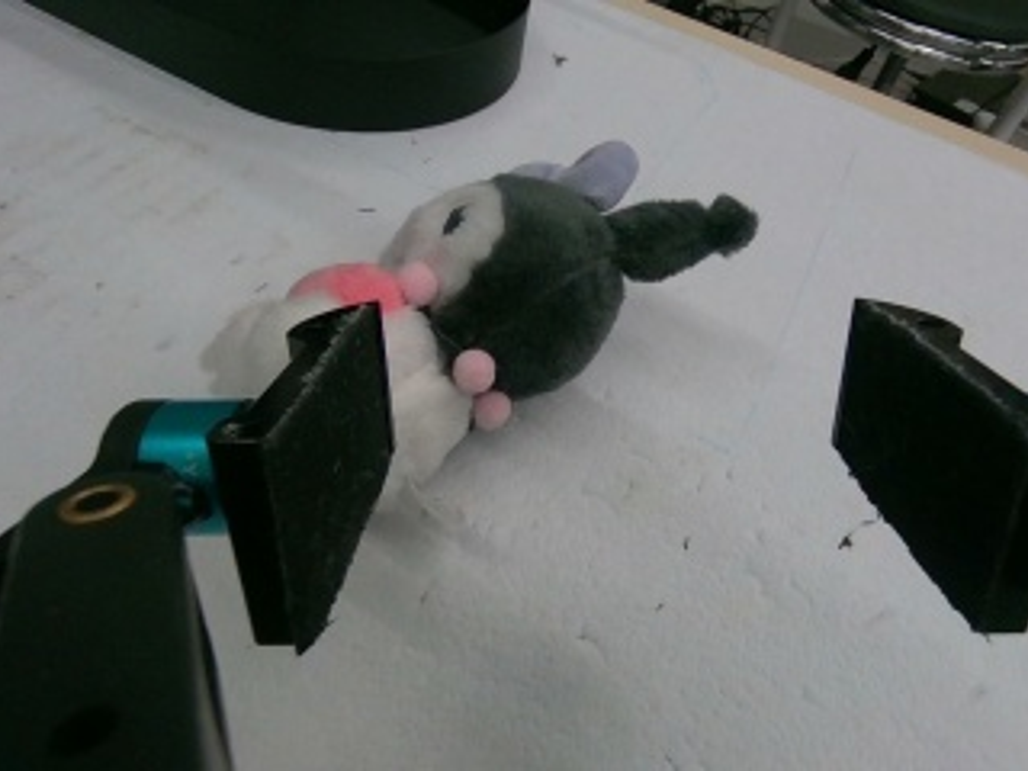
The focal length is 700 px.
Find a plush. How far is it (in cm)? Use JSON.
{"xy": [515, 255], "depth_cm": 15.6}
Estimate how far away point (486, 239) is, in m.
0.157
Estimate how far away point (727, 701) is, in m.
0.157
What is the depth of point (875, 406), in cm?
10.0
